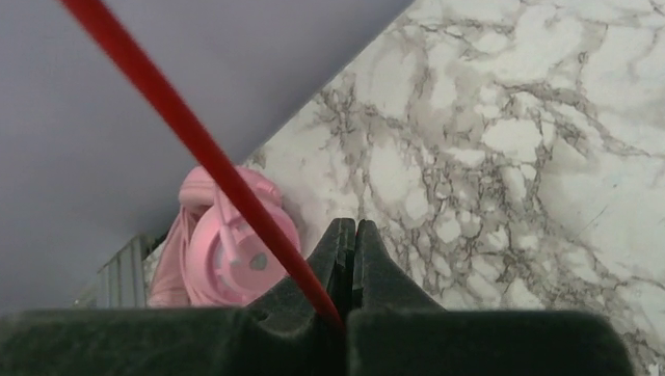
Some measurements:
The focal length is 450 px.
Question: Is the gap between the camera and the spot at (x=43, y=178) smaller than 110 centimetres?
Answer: yep

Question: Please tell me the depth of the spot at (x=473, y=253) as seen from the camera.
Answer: 35.5 centimetres

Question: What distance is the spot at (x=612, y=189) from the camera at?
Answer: 30.9 centimetres

